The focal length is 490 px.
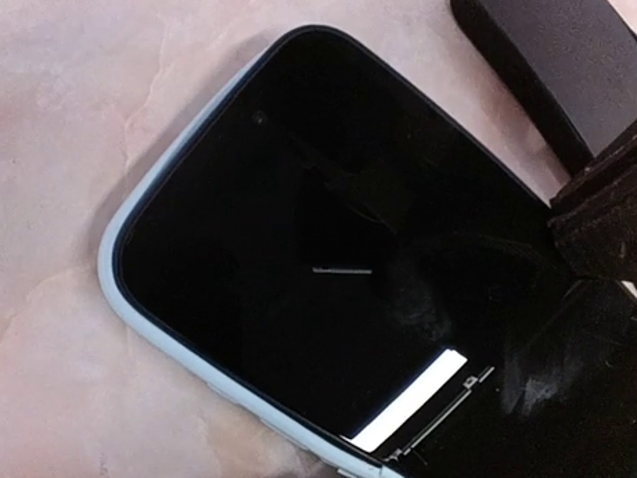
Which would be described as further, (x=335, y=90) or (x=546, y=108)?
(x=546, y=108)

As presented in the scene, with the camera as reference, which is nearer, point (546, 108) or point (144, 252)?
point (144, 252)

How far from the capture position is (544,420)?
10.6 centimetres

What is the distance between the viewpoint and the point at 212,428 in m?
0.091

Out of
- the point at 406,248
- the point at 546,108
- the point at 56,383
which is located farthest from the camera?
the point at 546,108

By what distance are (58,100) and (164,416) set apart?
72mm

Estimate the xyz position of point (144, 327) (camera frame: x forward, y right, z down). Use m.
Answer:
(0.088, -0.033, 0.016)

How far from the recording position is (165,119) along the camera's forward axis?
10.3cm

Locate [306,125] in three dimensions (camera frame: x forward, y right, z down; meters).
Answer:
(0.104, -0.003, -0.024)

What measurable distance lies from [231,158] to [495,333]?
0.070 meters

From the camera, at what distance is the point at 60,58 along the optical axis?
0.098 m

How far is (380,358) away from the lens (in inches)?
3.87

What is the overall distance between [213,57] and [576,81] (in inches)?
4.33

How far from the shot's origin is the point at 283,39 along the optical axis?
0.107 metres

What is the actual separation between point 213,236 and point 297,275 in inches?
0.71

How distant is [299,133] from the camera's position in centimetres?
10.3

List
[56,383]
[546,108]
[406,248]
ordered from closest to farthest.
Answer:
[56,383] → [406,248] → [546,108]

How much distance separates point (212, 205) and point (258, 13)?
0.057 meters

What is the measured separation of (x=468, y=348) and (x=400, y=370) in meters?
0.018

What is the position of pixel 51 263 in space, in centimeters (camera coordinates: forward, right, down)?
(8.9, -5.4, 0.4)

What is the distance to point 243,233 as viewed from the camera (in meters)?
0.096

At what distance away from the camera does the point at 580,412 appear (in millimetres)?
110

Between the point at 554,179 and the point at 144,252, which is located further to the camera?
the point at 554,179
